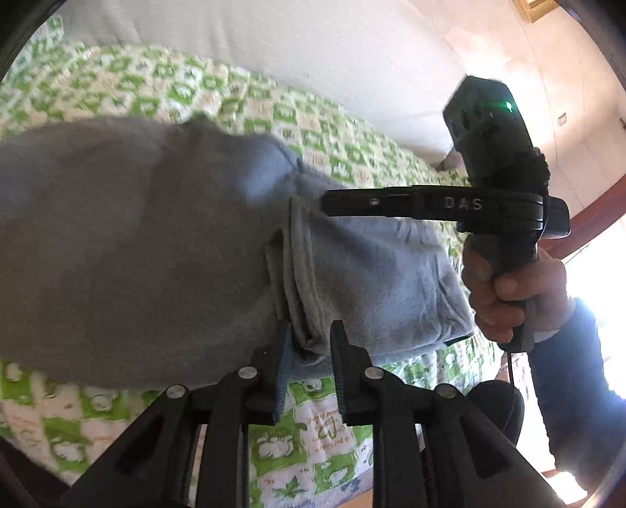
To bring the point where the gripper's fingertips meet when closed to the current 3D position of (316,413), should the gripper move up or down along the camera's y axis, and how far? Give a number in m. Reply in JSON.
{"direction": "down", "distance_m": 0.071}

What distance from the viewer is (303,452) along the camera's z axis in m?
0.129

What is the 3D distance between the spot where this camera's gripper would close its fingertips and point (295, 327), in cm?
1.5

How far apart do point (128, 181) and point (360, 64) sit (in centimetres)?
52.0

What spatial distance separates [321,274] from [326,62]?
0.475 metres

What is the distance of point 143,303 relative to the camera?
110 millimetres

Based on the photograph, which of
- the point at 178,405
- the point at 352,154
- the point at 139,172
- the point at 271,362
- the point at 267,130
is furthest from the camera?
the point at 352,154

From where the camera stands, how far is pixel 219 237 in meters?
0.154

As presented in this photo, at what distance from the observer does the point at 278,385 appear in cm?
7.9

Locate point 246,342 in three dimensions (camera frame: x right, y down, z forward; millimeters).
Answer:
(-37, 46, 133)

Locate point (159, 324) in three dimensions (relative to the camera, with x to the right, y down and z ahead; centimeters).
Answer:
(-8.3, 3.4, 11.3)

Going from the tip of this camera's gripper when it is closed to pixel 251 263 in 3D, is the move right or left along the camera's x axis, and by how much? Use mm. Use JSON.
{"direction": "left", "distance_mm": 39}

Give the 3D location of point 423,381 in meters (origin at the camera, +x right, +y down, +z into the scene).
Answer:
(0.118, 0.124, 0.213)

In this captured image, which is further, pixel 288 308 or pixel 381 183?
pixel 381 183

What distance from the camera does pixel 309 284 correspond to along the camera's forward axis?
0.501 ft

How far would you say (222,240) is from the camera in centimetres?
15.5

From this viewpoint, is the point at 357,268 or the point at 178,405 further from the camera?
the point at 357,268

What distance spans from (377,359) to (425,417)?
11.3 centimetres

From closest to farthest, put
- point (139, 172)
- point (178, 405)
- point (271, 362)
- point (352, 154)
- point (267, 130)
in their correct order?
point (178, 405)
point (271, 362)
point (139, 172)
point (267, 130)
point (352, 154)

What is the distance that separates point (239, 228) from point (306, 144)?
19.2 cm

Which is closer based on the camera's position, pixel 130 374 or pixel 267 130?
pixel 130 374

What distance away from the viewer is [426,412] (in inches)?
2.55

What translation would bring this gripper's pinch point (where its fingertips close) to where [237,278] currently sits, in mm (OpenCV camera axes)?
(-46, -25, 19)

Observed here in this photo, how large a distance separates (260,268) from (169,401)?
0.109m

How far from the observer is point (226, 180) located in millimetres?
171

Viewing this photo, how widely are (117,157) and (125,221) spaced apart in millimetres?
52

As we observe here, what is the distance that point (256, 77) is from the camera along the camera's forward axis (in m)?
0.324
